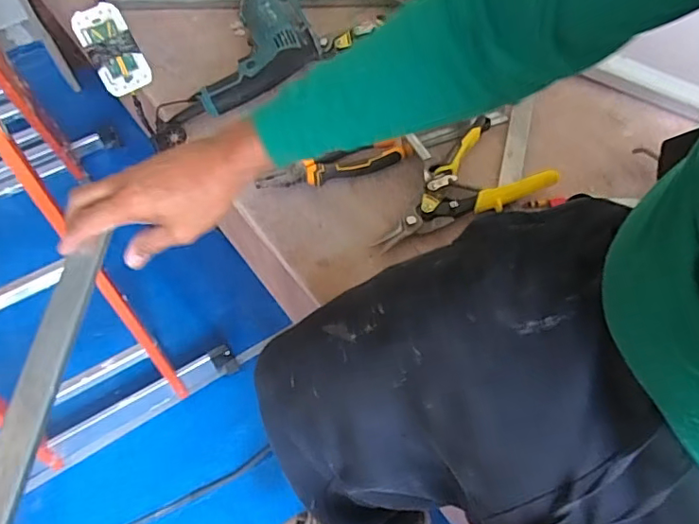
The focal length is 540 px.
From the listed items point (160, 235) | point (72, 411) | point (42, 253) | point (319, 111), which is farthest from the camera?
point (42, 253)

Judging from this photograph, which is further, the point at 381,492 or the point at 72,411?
the point at 72,411

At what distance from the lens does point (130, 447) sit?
1176 mm

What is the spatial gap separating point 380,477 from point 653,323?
0.279 meters

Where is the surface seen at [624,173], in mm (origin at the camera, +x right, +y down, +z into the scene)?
(345, -111, 682)

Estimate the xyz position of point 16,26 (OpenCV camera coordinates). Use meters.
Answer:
(-1.080, -0.765, 1.735)

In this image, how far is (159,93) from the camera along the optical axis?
754mm

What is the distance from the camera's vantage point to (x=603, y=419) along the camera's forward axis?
427mm

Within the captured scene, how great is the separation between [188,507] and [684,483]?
992 millimetres

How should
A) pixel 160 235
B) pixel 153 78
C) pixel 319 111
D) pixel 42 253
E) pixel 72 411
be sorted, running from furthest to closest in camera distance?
pixel 42 253 → pixel 72 411 → pixel 153 78 → pixel 160 235 → pixel 319 111

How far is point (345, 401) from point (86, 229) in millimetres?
276

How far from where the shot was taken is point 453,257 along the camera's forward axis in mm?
518

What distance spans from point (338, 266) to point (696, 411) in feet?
1.255

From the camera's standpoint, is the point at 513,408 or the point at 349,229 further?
the point at 349,229

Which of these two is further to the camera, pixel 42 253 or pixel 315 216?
pixel 42 253

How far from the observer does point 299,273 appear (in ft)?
2.065

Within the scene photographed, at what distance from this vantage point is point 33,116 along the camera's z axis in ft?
3.920

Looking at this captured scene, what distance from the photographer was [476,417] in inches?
17.88

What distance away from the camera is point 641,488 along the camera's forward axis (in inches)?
15.78

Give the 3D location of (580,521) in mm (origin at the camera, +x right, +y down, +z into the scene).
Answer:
(174, 196, 407)

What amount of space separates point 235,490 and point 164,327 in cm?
42.0

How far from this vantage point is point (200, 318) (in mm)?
1330
